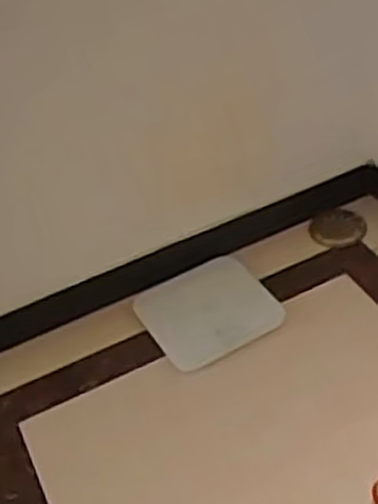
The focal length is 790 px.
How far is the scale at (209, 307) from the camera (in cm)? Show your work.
Endpoints: (154, 340), (261, 283)
True span: about 27.5 cm
Apparent span = sqrt((261 - 154)^2 + (340 - 283)^2) = 121 px
Distance from the camera = focal length * true span / apparent span = 790 * 27.5 / 121 = 179.5 cm
